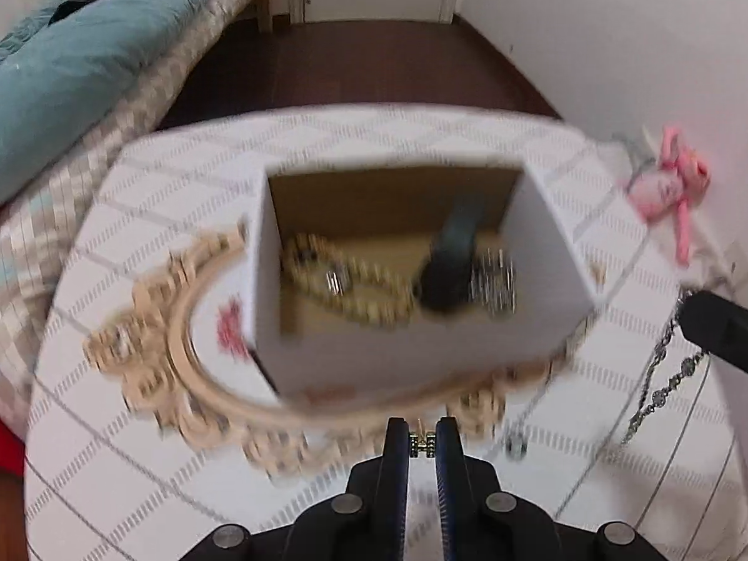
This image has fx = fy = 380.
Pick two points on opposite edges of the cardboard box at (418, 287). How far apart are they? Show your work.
Actual size: about 13.9 cm
Edge pixels: (412, 167), (424, 385)
Apparent size = sqrt((424 - 412)^2 + (385 - 167)^2) = 218 px
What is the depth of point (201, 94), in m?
1.124
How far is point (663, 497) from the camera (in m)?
0.213
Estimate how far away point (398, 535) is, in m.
0.073
